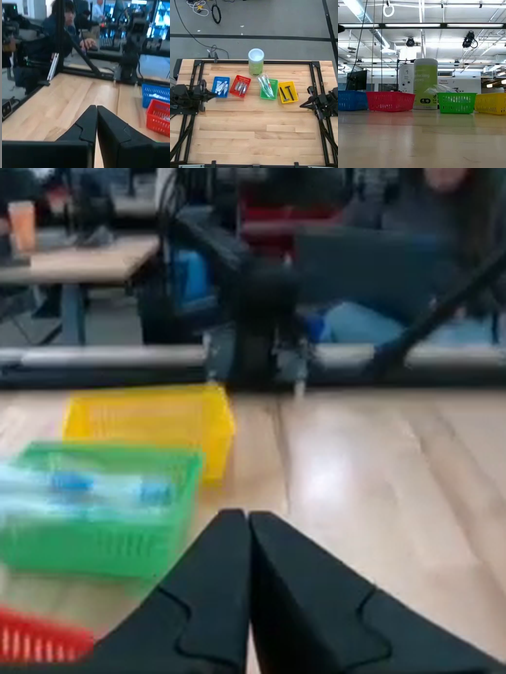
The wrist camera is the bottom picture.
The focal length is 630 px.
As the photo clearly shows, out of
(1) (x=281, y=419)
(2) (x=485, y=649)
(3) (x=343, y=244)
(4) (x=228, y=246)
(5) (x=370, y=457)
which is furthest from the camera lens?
(3) (x=343, y=244)

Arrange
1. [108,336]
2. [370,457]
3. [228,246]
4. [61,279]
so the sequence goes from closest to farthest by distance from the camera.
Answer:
[370,457]
[228,246]
[61,279]
[108,336]

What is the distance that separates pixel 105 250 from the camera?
241.2 centimetres

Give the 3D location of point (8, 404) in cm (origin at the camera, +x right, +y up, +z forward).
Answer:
(-30.2, 2.1, 75.2)

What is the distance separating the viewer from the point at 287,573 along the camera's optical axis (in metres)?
0.08

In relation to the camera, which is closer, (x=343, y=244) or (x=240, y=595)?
(x=240, y=595)

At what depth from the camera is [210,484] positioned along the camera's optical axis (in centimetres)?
57.0

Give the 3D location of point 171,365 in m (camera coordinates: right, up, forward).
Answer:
(-0.111, 0.075, 0.847)

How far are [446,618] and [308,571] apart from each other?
37.1 cm

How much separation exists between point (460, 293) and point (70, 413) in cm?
45.8

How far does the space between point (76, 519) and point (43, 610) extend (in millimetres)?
65

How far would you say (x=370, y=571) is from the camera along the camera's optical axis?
0.46 m

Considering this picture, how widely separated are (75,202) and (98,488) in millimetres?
2452

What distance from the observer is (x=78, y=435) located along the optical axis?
60.8 centimetres

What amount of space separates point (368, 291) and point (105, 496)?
56.27 inches

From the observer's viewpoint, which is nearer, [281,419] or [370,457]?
[370,457]

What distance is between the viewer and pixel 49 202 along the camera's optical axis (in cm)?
277.0

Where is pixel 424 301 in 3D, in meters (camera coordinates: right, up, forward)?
(0.440, 0.310, 1.687)

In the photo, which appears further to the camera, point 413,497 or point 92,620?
point 413,497

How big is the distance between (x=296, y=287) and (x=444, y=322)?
17.7 cm

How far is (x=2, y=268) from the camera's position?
208.9 cm

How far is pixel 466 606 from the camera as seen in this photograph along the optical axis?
0.43m

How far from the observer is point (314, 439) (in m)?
0.66
